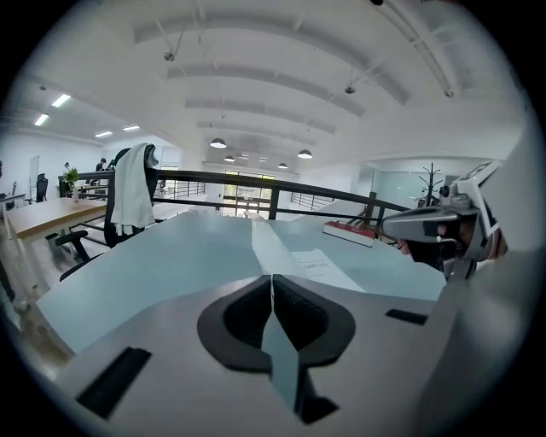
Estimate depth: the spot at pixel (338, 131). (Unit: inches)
162.3 in
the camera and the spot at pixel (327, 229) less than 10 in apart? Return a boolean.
false
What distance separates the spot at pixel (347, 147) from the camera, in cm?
376.6 cm
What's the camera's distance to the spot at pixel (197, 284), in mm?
227 mm
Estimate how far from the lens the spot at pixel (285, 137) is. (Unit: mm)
4904 mm
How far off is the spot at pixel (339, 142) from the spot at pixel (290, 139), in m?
2.006 m
